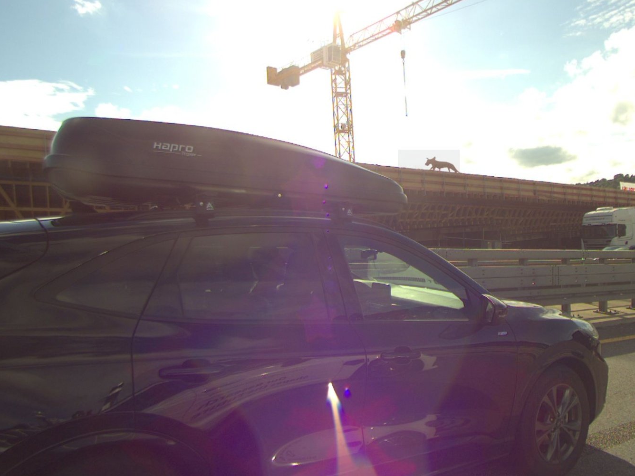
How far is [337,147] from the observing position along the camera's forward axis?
5885 centimetres

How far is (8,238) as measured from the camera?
173 centimetres

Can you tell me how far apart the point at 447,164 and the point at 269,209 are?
28817 mm

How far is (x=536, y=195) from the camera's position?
34.3 m

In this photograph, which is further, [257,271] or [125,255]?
[257,271]

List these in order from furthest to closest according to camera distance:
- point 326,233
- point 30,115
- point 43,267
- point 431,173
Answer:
point 431,173
point 326,233
point 30,115
point 43,267

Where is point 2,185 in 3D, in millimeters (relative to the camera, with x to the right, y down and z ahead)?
(-1320, -210, 1994)

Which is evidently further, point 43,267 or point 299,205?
point 299,205

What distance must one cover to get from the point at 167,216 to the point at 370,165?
25058mm

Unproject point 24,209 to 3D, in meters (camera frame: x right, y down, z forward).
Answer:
(-1.24, -0.12, 2.02)

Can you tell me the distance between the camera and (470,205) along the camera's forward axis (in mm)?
33533

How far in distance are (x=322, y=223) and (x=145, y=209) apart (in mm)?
789

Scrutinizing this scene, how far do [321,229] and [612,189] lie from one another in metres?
44.7

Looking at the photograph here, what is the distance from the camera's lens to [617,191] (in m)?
39.5

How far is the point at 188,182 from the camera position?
7.63 feet

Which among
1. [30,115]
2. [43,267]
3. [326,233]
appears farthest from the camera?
[326,233]

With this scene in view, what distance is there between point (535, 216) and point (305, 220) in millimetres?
39570

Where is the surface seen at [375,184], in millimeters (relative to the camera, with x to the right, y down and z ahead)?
(3294, -2938, 26667)

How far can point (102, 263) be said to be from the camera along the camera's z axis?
6.53 ft

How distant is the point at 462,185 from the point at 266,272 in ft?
98.3

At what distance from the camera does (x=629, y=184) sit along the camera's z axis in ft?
133

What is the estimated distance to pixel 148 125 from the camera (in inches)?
87.3

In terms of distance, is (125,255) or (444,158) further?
(444,158)
